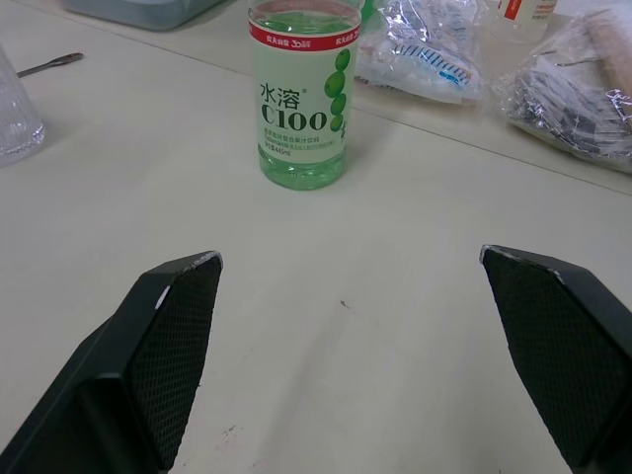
### Does the juice bottle at (301,95) appear closer to the camera than the surface at (421,118) in this picture?
a) No
b) Yes
b) Yes

### which one is more distant the surface at (396,357) or the surface at (28,165)
a) the surface at (396,357)
b) the surface at (28,165)
b) the surface at (28,165)

### Say which is nearer to the lens: the surface at (442,146) or the surface at (257,403).
a) the surface at (442,146)
b) the surface at (257,403)
b) the surface at (257,403)

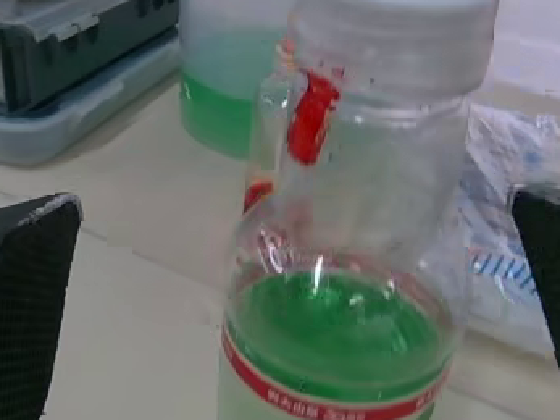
### Does the surface at (215,81) appear closer to the camera than the surface at (255,378) in this picture?
a) Yes
b) No
b) No

### which one is more distant the surface at (384,260) or the surface at (62,13)
a) the surface at (62,13)
b) the surface at (384,260)
a) the surface at (62,13)

### Say which is nearer to the lens: the surface at (488,5) or the surface at (265,343).
a) the surface at (488,5)
b) the surface at (265,343)
a) the surface at (488,5)

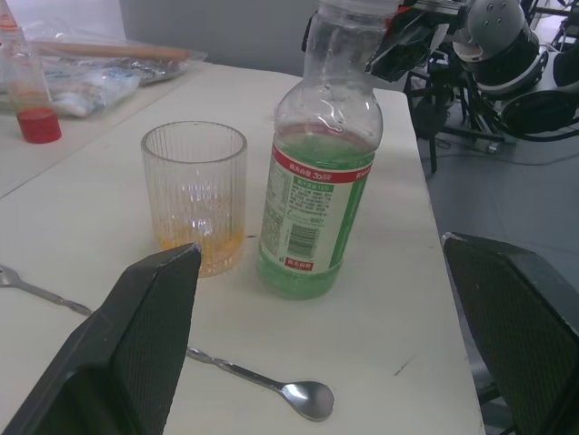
### Does the surface at (363,301) appear closer to the camera than the surface at (222,339) in this picture?
a) No
b) Yes
a) No

### which one is more distant the surface at (383,279) or the surface at (391,235)
a) the surface at (391,235)
b) the surface at (383,279)
a) the surface at (391,235)

### Say which is nearer to the lens: the surface at (365,321) or the surface at (329,139).
a) the surface at (329,139)
b) the surface at (365,321)
a) the surface at (329,139)

